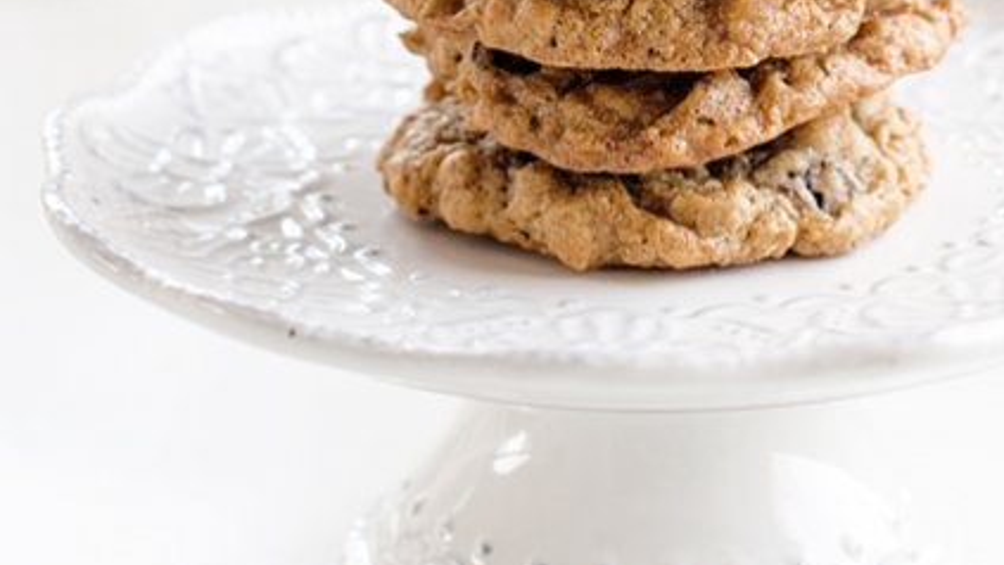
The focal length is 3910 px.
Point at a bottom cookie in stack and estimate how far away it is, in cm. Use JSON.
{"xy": [668, 202], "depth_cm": 54.8}
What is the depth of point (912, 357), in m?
0.502
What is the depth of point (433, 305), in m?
0.532
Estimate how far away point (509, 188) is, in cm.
55.7
